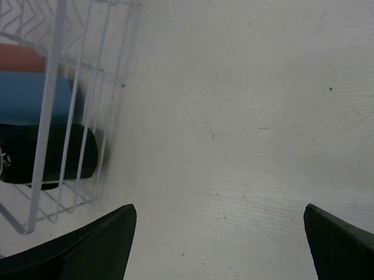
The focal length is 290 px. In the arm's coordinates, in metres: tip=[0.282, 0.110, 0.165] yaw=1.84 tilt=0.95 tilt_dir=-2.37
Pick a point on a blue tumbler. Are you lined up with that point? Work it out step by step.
Blue tumbler: pixel (25, 99)
Going straight down, the gripper lands at: (306, 173)
Gap right in the picture ~ -0.350 m
Gap up in the picture ~ 0.086 m
Picture right, in the arm's axes = (cos(yaw), sin(yaw)) = (cos(1.84), sin(1.84)) = (-0.266, 0.964)
Picture up, in the arm's axes = (-sin(yaw), cos(yaw)) = (-0.964, -0.266)
Move = gap right * picture right + gap up * picture up = -0.350 * (-0.266, 0.964) + 0.086 * (-0.964, -0.266) = (0.010, -0.360) m
Target = tip + move = (0.282, 0.110) + (0.010, -0.360) = (0.292, -0.250) m
Length of the move = sqrt(0.010**2 + (-0.360)**2) = 0.360 m
Lined up (within 0.02 m)? 0.360 >= 0.02, so no
